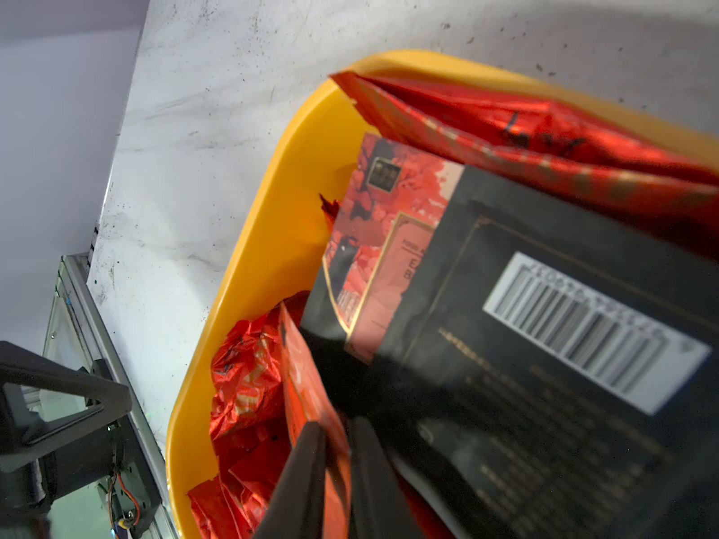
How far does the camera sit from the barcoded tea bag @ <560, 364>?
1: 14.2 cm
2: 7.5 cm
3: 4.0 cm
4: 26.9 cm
2
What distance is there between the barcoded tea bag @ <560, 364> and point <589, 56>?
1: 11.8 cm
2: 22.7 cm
1
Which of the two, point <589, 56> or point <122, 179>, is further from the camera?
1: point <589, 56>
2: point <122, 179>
2
